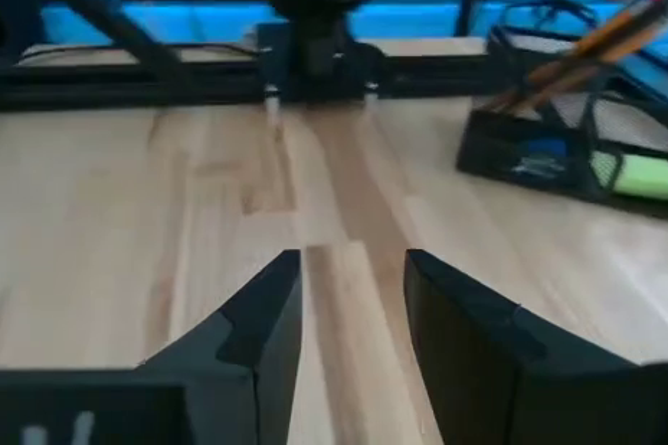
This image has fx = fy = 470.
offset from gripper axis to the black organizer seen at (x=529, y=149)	right 17 cm, then down 6 cm
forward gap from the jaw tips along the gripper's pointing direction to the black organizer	29 cm
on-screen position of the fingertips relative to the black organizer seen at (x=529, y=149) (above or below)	below
